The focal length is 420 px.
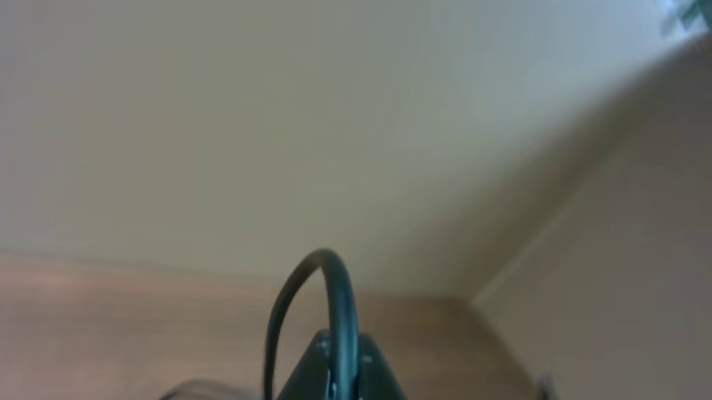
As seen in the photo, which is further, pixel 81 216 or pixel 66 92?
pixel 81 216

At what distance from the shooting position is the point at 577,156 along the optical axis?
883mm

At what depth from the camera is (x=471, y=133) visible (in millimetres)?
693

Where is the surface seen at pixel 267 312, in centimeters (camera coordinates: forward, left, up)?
(62.4, 13.3, -17.0)

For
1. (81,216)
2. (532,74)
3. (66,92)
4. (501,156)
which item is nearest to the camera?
(66,92)

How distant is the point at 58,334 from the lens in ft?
1.397

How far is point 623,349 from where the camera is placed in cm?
84.7

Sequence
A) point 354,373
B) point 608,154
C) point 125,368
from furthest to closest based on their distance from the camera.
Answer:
point 608,154
point 125,368
point 354,373

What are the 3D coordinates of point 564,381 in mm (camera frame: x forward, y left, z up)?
(912, -455, -396)

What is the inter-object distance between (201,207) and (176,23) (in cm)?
23.5

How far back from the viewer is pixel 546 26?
2.042ft

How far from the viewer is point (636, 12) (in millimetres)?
690

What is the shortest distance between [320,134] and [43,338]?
1.260 ft

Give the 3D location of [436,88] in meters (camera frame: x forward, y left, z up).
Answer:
(0.602, -0.115, 0.160)

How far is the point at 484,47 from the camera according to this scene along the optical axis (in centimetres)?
59.3

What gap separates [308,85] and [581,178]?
28.39 inches

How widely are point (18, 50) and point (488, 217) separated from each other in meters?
0.791

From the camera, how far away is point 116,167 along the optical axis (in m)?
0.466

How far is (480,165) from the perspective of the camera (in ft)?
2.485

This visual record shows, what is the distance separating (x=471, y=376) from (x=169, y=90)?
0.708 meters

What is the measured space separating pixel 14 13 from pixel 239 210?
0.318 metres

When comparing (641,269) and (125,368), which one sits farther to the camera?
(641,269)

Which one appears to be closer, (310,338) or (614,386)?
(310,338)
